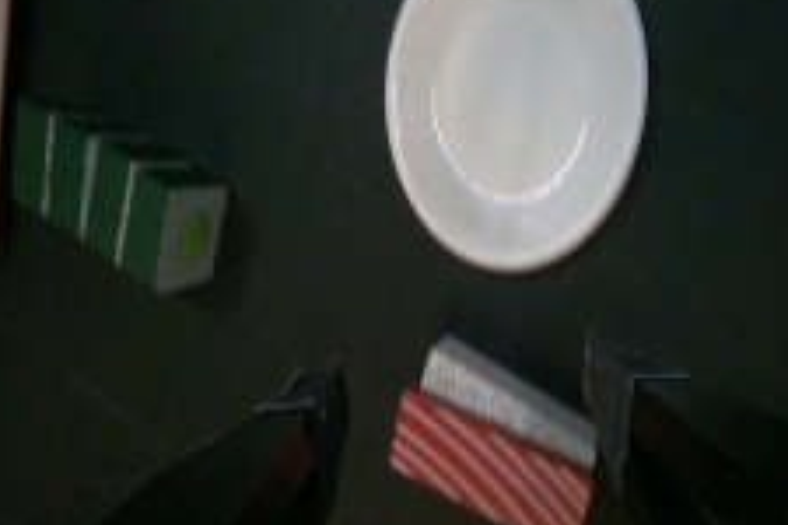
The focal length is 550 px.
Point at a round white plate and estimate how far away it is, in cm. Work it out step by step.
Position in the image: (520, 85)
Edge pixels: (386, 87), (646, 87)
Size in pixels = 646 - 386 = 260 px
Physical size ≈ 9.4 cm
Depth = focal length × physical size / size in pixels = 550 × 9.4 / 260 = 19.9 cm
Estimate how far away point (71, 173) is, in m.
0.24
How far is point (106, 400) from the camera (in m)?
0.29
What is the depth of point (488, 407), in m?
0.20
